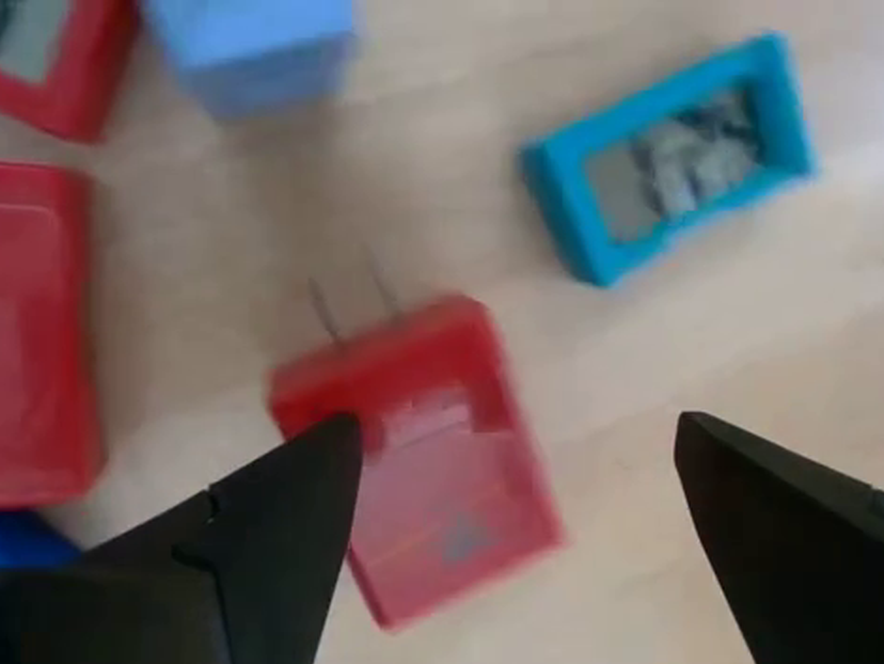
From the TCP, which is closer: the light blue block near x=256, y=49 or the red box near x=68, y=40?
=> light blue block
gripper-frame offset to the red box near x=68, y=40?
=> 0.078 m to the left; 0.067 m up; 0.016 m forward
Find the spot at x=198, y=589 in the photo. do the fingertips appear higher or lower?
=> higher
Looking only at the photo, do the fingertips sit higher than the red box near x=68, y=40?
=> no
